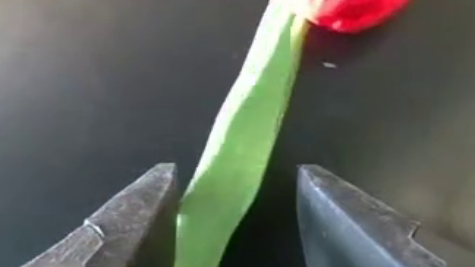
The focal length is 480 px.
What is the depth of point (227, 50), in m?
0.131
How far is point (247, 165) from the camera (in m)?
0.115
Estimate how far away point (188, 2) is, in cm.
13.6
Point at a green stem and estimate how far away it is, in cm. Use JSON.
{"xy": [220, 192], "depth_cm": 11.5}
